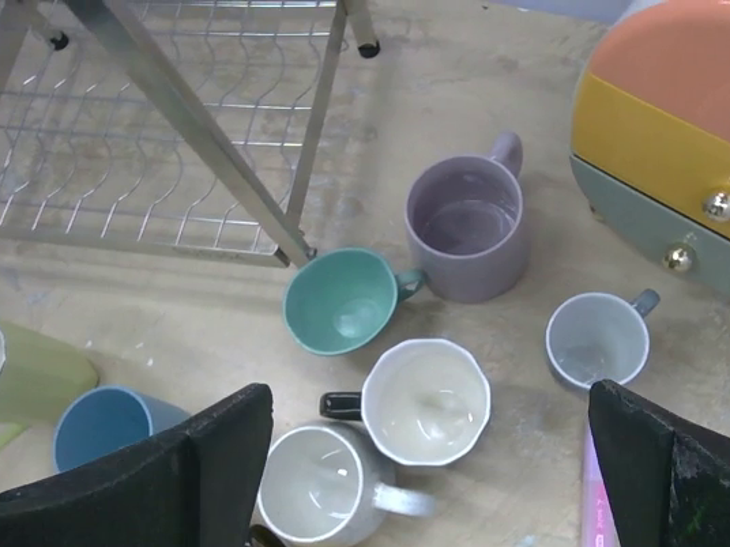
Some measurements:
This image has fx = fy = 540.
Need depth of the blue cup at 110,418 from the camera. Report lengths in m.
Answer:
0.417 m.
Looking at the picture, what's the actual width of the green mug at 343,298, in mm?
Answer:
95 mm.
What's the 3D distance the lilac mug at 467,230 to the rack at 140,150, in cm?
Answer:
36.9 cm.
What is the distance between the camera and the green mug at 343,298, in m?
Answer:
0.477 m.
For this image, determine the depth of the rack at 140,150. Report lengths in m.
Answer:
0.567 m.
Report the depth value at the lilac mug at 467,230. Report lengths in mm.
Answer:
483 mm.
